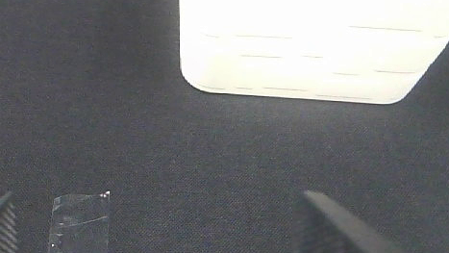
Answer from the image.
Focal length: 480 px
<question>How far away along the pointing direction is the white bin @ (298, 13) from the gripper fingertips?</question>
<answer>roughly 24.0cm</answer>
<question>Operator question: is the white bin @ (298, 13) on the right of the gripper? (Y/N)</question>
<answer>Y</answer>
